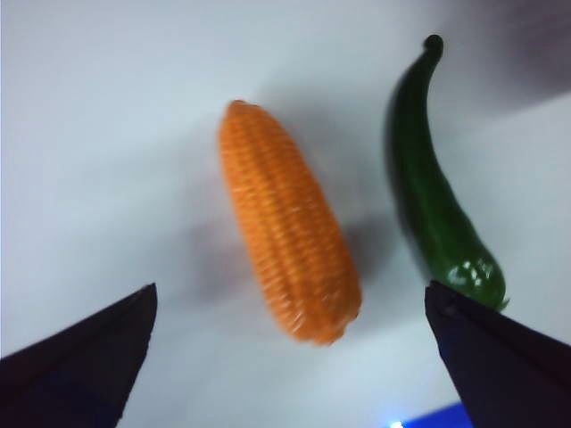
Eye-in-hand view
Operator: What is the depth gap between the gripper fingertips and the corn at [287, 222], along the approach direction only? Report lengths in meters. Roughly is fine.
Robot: Roughly 0.06 m
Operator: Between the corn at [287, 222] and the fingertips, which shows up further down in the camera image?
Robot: The fingertips
